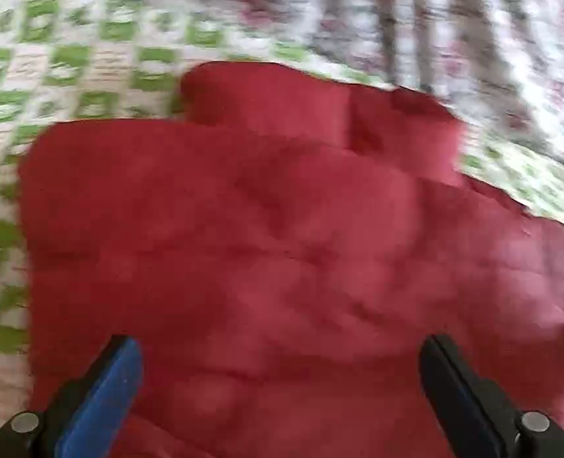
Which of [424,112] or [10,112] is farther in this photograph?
[424,112]

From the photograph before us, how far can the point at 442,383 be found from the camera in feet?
0.308

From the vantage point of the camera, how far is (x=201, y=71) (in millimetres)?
287

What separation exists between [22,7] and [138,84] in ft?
0.481

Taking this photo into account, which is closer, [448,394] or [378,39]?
[448,394]

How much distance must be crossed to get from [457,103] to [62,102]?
1.411 ft

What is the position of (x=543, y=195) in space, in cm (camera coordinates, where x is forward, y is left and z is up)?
(45.2, -34.4, 4.3)

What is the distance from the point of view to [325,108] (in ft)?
1.012

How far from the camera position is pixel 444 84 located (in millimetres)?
427

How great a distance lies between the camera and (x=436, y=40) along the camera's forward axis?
38.0cm

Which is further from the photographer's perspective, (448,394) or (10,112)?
(10,112)

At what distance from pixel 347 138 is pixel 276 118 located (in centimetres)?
6.5

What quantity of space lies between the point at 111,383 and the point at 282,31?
0.351 meters

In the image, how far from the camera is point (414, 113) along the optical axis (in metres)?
0.346

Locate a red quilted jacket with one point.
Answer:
(287,258)

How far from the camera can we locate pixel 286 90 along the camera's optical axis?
0.296 metres

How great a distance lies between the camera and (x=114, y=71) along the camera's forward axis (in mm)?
316

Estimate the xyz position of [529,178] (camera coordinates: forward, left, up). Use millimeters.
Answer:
(454, -322, 65)
